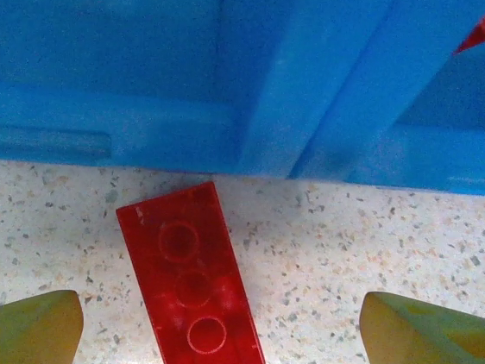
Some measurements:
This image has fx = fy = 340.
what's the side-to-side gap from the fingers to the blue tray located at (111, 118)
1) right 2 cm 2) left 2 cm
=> 2
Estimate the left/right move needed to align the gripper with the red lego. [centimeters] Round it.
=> left 1 cm
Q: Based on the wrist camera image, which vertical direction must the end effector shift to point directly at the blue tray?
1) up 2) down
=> 1
